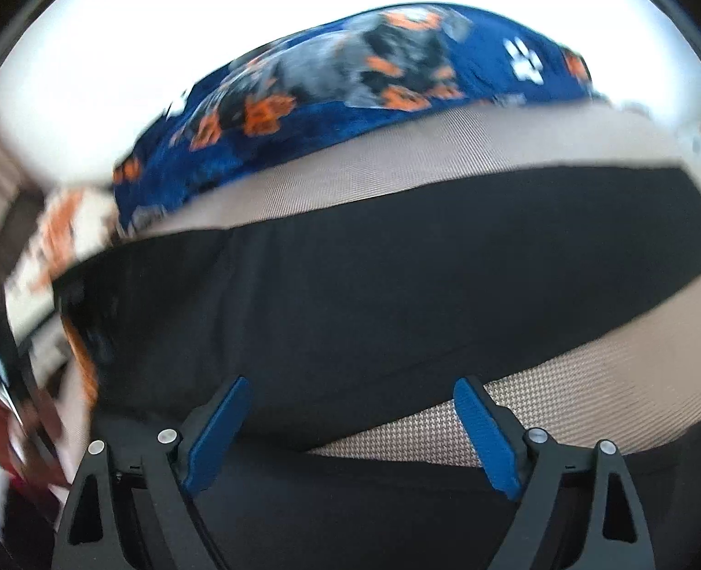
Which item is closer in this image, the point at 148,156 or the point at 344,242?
the point at 344,242

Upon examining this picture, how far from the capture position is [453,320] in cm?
17.4

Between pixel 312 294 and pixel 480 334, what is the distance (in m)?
0.128

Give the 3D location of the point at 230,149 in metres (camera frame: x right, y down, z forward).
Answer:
(-0.157, -0.181, 0.317)

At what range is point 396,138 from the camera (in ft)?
0.986

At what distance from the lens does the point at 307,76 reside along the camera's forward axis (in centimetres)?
23.8

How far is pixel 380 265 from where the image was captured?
0.215 m

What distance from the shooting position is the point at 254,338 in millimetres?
219

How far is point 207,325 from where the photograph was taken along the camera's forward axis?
0.245 m

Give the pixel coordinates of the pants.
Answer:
(376, 301)

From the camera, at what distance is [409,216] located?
0.232 m

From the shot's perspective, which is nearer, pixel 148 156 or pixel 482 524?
pixel 482 524

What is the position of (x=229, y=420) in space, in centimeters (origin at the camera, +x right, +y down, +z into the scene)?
(-4.5, 5.0, 8.9)

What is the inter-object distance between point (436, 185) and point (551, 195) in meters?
0.109

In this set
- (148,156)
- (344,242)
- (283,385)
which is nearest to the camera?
(283,385)

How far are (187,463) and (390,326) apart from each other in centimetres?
15.0

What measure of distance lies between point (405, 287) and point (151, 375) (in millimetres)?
271

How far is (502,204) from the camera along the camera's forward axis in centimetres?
20.6
